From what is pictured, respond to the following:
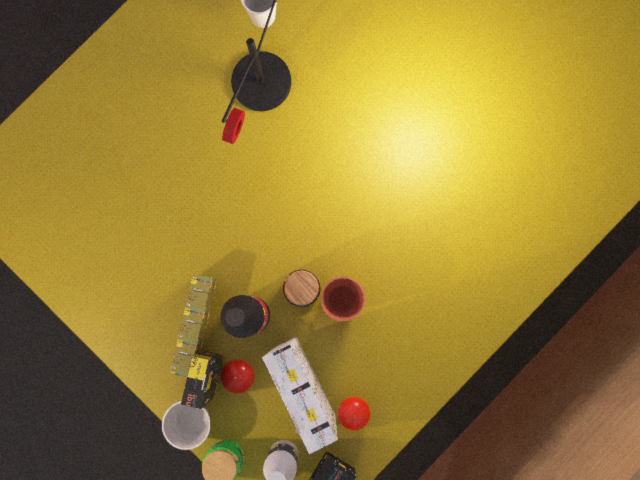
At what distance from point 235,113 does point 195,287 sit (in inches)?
13.36

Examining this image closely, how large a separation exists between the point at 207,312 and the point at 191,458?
0.987m

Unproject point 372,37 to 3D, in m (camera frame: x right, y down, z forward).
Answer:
(0.108, -0.416, 1.671)

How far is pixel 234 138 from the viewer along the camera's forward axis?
58.78 inches

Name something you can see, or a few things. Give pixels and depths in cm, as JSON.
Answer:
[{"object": "box", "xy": [193, 323], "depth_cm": 154.4}, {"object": "cup", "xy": [343, 298], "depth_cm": 162.5}]

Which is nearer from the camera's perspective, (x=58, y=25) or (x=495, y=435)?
(x=495, y=435)

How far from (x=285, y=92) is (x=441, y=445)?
1.266 metres

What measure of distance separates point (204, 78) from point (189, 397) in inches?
25.48

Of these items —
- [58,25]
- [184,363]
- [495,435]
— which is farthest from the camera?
[58,25]

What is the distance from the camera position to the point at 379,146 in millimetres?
1653

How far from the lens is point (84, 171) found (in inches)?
65.04

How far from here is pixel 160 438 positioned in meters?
2.424

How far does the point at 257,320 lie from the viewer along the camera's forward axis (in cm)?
142.3

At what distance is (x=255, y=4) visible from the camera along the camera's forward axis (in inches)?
62.51

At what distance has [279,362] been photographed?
1.320m

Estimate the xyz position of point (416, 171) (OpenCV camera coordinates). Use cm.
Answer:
(19.5, -13.9, 164.8)

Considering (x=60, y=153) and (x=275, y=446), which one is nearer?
(x=275, y=446)

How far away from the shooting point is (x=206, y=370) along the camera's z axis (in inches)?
57.47
